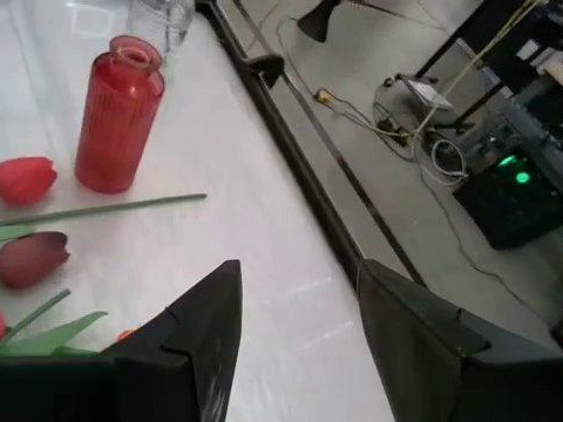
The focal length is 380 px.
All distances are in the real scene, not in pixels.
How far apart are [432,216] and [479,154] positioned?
2.655ft

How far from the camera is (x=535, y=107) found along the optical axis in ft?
7.89

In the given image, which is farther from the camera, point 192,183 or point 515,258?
point 515,258

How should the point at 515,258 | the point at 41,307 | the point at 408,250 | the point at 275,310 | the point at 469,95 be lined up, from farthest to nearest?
the point at 469,95, the point at 515,258, the point at 408,250, the point at 275,310, the point at 41,307

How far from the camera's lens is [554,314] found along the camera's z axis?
2.26 metres

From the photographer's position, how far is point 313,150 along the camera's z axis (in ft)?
6.72

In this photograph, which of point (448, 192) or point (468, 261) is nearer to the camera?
point (468, 261)

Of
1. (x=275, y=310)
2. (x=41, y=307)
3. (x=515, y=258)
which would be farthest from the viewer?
(x=515, y=258)

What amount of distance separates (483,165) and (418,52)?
169.8 centimetres

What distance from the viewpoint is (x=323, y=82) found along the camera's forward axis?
2.55 m

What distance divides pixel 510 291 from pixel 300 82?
1.74 meters

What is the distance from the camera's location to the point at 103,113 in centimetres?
26.8

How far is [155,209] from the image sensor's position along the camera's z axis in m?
0.35

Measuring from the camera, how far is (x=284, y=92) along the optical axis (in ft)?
7.39

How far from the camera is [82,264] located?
0.955ft

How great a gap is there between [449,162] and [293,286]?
257.2cm

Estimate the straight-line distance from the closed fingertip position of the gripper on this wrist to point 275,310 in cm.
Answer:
25.8

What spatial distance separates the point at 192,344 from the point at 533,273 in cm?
286.2

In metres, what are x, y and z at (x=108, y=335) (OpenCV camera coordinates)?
(-0.127, 0.092, 0.271)

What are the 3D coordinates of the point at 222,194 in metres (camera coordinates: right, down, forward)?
(-0.064, -0.018, 0.404)

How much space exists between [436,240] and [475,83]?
150.1 centimetres

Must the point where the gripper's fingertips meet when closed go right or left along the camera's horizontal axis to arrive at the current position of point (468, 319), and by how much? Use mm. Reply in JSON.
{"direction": "right", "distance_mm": 29}

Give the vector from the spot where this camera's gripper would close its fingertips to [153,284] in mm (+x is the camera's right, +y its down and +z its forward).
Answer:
(-113, 42, 201)

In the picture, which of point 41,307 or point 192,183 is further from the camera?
point 192,183

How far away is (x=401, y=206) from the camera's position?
84.07 inches

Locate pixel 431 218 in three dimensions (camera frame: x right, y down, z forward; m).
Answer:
(0.859, 0.044, 2.217)

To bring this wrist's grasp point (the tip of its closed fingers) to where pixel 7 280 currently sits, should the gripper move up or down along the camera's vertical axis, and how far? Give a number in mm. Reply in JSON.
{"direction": "down", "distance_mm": 27}
